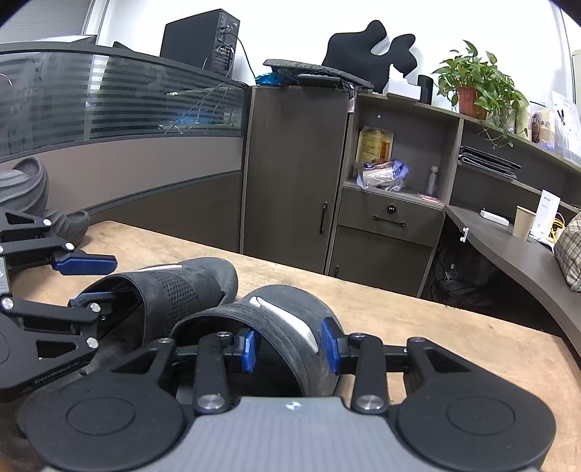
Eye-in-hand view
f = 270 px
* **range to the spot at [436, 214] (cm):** 90
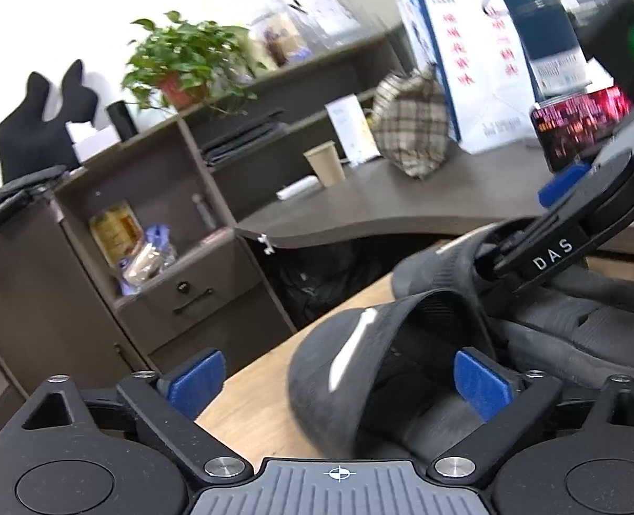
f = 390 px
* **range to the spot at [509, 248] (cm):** 19
